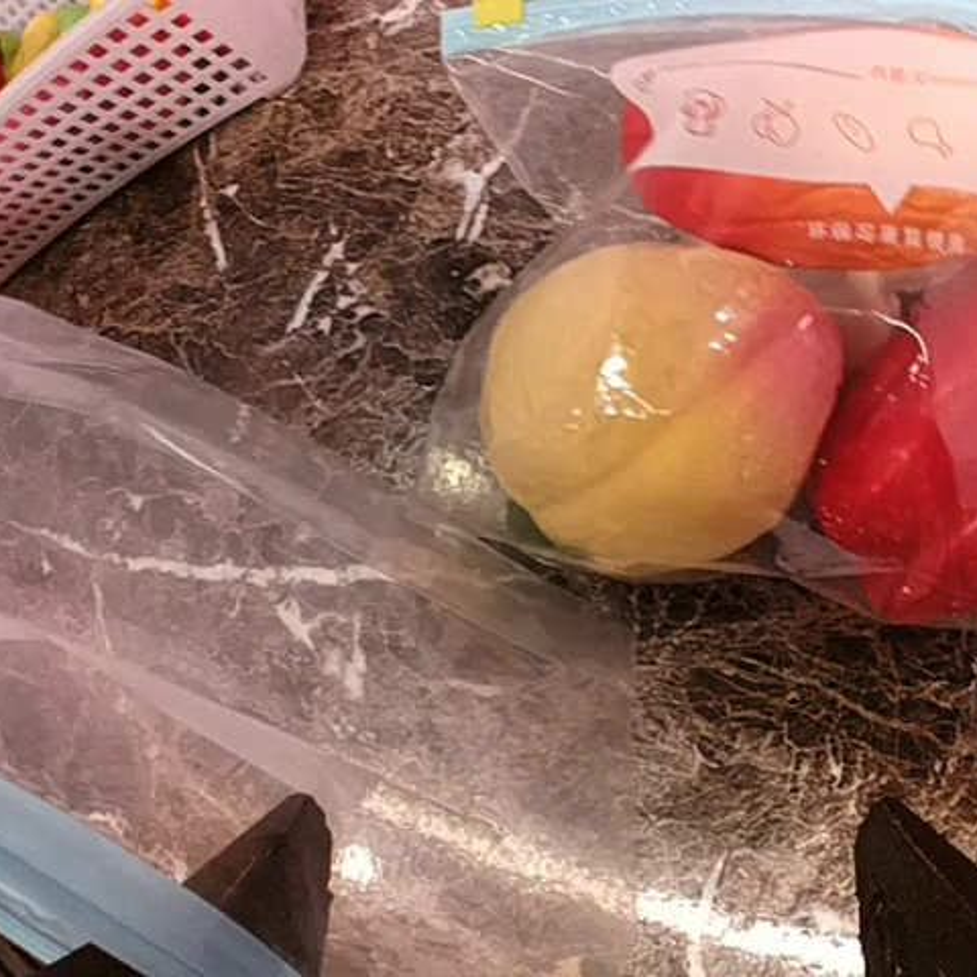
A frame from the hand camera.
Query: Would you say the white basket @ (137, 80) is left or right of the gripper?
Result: left
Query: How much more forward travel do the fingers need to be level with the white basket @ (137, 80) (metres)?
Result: about 0.19 m
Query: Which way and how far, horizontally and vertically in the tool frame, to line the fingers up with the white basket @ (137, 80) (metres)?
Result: left 0.18 m / up 0.15 m
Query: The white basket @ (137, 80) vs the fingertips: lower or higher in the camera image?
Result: higher
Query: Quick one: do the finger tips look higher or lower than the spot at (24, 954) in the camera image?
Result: higher
